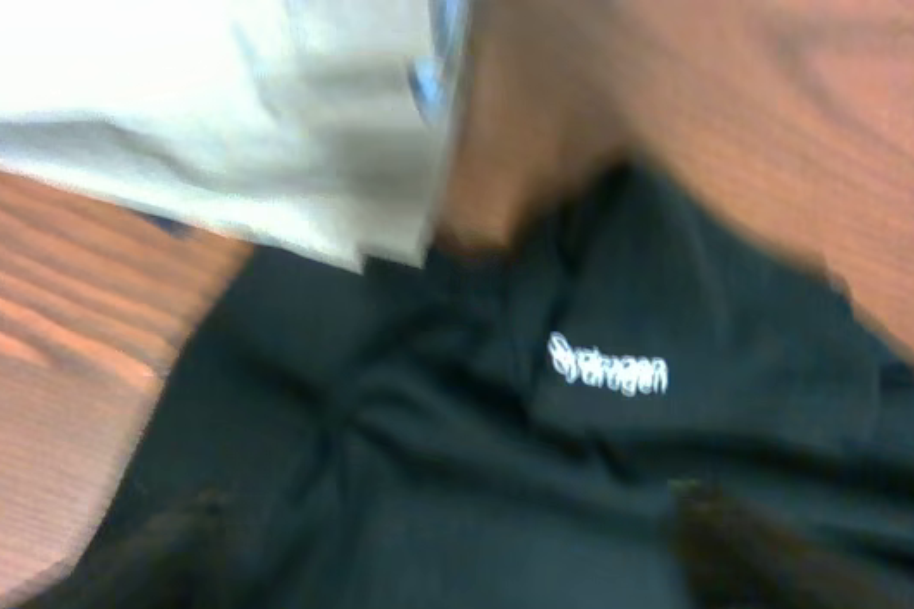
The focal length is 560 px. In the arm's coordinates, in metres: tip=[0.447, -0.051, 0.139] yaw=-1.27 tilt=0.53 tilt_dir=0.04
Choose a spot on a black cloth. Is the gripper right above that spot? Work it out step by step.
Black cloth: pixel (444, 421)
Where the gripper would land: (395, 408)
Error right in the picture ≈ 0.021 m
Error up in the picture ≈ -0.006 m
Picture right, in the arm's axes = (cos(yaw), sin(yaw)) = (cos(-1.27), sin(-1.27)) = (0.296, -0.955)
Picture up, in the arm's axes = (-sin(yaw), cos(yaw)) = (0.955, 0.296)
Move = error right * picture right + error up * picture up = 0.021 * (0.296, -0.955) + (-0.006) * (0.955, 0.296) = (0.000, -0.022) m
Target = tip + move = (0.447, -0.051) + (0.000, -0.022) = (0.447, -0.073) m
Length of the move = sqrt(0.000^2 + (-0.022)^2) = 0.022 m
Lined up (within 0.02 m)? 0.022 >= 0.02, so no
